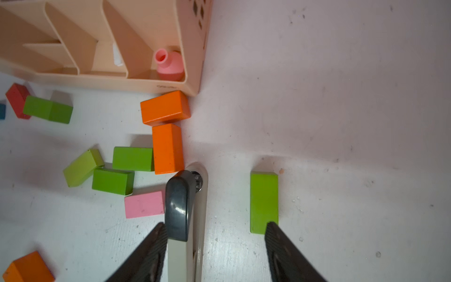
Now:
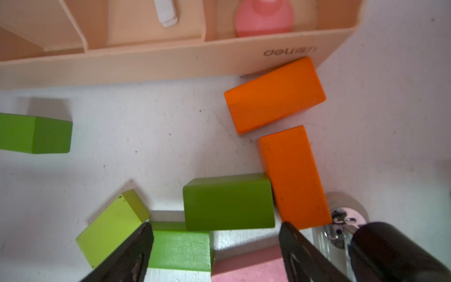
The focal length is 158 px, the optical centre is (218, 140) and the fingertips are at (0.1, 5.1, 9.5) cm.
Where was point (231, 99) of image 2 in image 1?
[142, 106]
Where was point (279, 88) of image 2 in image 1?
[163, 104]
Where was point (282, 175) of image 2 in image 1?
[157, 146]
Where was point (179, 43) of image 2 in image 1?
[115, 77]
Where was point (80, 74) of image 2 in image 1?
[78, 83]
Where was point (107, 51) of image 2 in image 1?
[87, 76]
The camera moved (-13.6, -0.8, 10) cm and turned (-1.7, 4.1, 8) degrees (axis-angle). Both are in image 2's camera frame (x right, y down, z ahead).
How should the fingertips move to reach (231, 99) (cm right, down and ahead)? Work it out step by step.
Same point in image 1: (142, 106)
Lens distortion: small
With the camera's turn undone = (142, 106) rotated by (1.7, -4.1, -8) degrees = (122, 112)
Parallax in x = 122 - 231 = -109 px
Pixels from centre = 122 - 218 = -96 px
Depth = (focal length × move right - pixels from centre × move ahead) / parallax = (158 × (-13.6) - (-96) × 10) / (-109) = (-2148.8 - (-960)) / (-109) = -1188.8 / (-109) = 10.9 cm
Right of the camera ≈ 0.9 cm
Down from the camera ≈ -2.6 cm
Offset = (right, down, depth) - fingertips = (0.9, -2.6, 10.9) - (0.1, 5.1, 9.5) = (0.8, -7.7, 1.4) cm
Between the fingers? no
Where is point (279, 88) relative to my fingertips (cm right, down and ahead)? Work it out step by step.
Same point in image 1: (163, 104)
Lens distortion: small
With the camera's turn undone = (163, 104) rotated by (1.7, -4.1, -8) degrees = (145, 107)
Parallax in x = 145 - 279 = -134 px
Pixels from centre = 145 - 218 = -73 px
Depth = (focal length × move right - pixels from centre × move ahead) / parallax = (158 × (-13.6) - (-73) × 10) / (-134) = (-2148.8 - (-730)) / (-134) = -1418.8 / (-134) = 10.6 cm
Right of the camera ≈ 4.1 cm
Down from the camera ≈ -3.3 cm
Offset = (right, down, depth) - fingertips = (4.1, -3.3, 10.6) - (0.1, 5.1, 9.5) = (4.0, -8.4, 1.1) cm
Between the fingers? no
